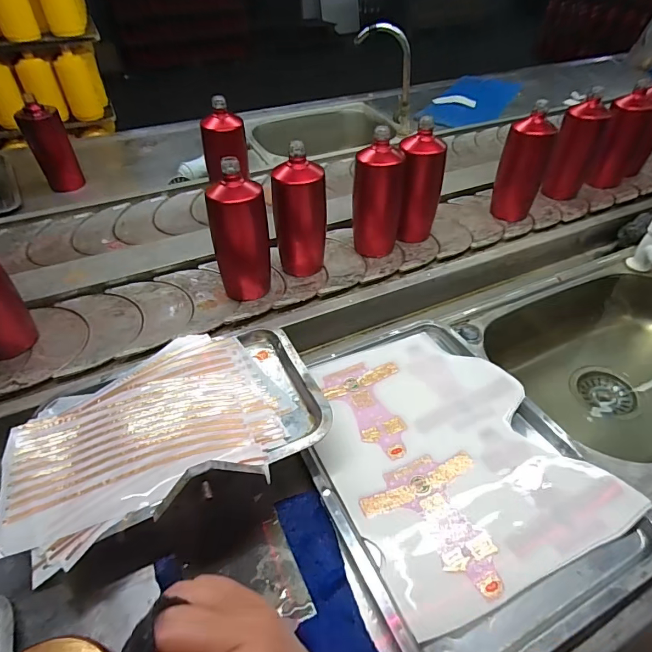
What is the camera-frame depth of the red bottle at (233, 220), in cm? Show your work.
Opposite edges: (226, 156), (250, 301)
Physical size parallel to the image plane ~ 21.6 cm
Apparent size = sqrt((250 - 226)**2 + (301 - 156)**2) = 147 px
Focal length ~ 430 px
Depth = focal length * physical size / apparent size = 430 * 21.6 / 147 = 63.2 cm
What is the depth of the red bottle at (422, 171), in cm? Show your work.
Opposite edges: (424, 116), (421, 242)
Physical size parallel to the image plane ~ 22.0 cm
Apparent size = sqrt((424 - 421)**2 + (242 - 116)**2) = 126 px
Depth = focal length * physical size / apparent size = 430 * 22.0 / 126 = 75.1 cm
